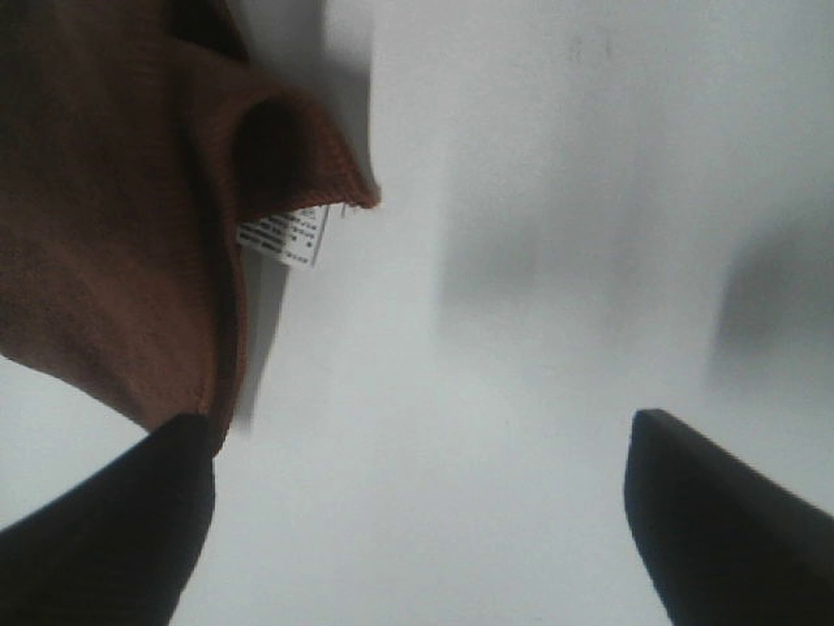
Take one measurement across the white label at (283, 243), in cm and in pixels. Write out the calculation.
Real size ≈ 1.4 cm
Edge pixels: (283, 214), (283, 262)
Size in pixels = 262 - 214 = 48 px
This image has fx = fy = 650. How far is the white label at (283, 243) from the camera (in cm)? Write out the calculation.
Distance from the camera = focal length · real size / size in pixels = 650 · 1.4 / 48 = 19.0 cm
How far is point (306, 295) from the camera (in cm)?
19.1
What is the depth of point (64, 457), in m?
0.267
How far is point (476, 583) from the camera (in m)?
0.194
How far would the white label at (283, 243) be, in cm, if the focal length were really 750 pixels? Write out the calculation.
Distance from the camera = focal length · real size / size in pixels = 750 · 1.4 / 48 = 21.9 cm
